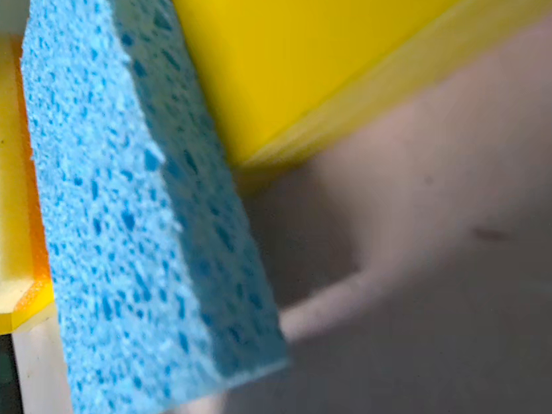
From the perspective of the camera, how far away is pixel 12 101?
0.18 m

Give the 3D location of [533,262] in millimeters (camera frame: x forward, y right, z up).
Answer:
(55, 27, -6)

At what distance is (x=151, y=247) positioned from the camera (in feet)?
0.21

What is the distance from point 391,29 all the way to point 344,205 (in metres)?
0.03

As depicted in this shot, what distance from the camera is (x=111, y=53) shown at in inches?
2.94

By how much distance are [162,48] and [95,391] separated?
63 millimetres

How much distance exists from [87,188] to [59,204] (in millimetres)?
19

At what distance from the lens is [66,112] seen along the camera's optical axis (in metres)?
0.10

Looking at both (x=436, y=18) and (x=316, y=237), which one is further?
(x=316, y=237)

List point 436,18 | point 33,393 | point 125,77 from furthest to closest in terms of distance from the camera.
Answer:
point 33,393 → point 125,77 → point 436,18

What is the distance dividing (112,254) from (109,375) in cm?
2.1

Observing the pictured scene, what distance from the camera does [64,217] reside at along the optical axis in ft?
0.32

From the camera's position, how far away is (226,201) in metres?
0.07

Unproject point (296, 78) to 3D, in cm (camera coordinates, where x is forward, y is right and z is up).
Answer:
(6.2, 0.2, 1.6)

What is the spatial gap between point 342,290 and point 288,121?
0.089 ft

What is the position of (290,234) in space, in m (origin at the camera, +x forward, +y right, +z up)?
(0.083, 0.002, -0.005)

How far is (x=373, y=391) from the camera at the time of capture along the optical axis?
0.234 ft

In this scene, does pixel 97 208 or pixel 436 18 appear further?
pixel 97 208

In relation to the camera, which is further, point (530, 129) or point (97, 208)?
point (97, 208)

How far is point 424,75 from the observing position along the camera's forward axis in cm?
6.0

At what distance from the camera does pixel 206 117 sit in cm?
7.7

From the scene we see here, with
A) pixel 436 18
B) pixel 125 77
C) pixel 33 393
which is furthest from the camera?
pixel 33 393

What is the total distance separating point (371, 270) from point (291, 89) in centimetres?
2.7
